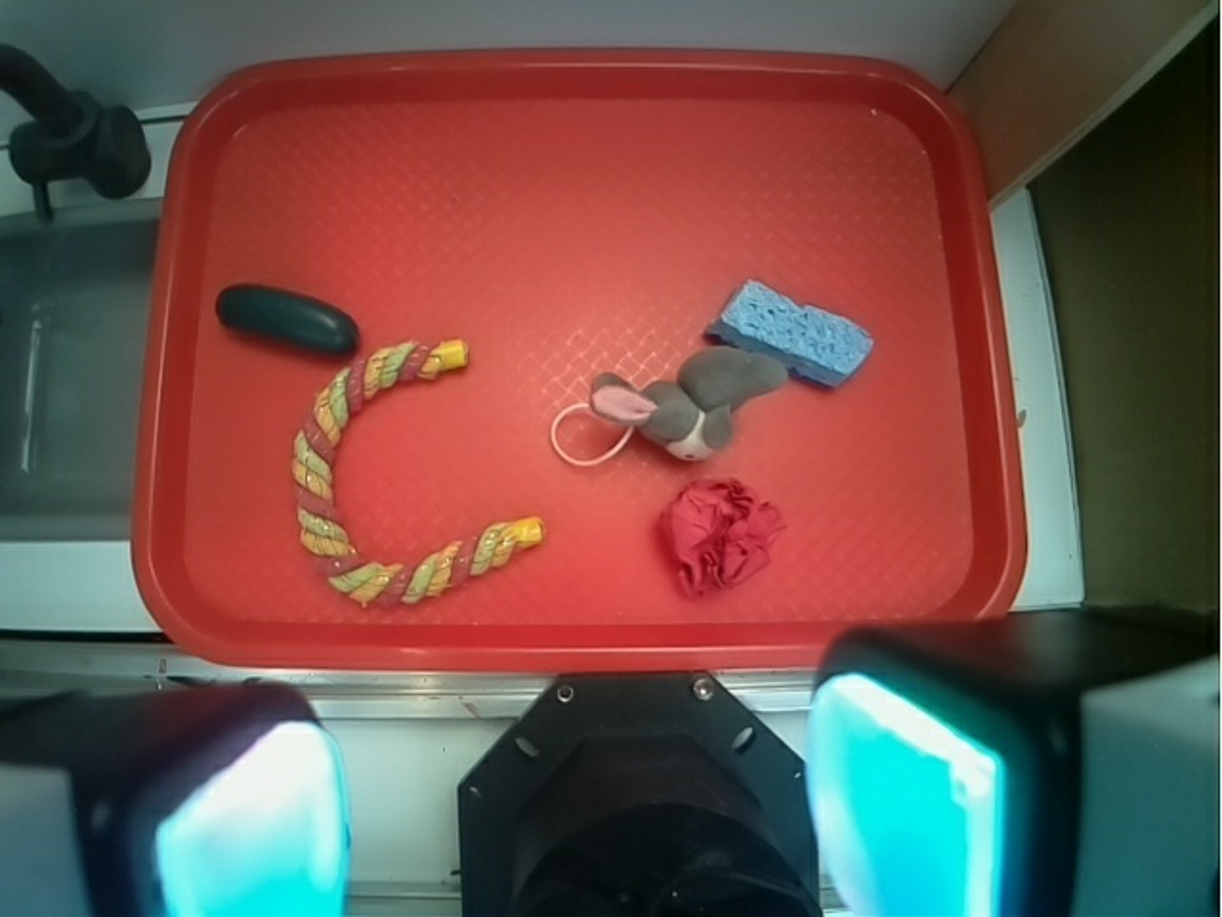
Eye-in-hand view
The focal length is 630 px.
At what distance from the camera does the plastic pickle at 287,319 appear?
Around 285 mm.
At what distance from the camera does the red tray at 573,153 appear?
Around 308 mm.
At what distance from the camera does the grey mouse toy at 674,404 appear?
Around 256 mm.
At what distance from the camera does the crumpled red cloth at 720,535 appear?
Around 257 mm.
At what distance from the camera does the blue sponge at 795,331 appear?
Around 279 mm.
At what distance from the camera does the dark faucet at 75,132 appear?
Around 293 mm.
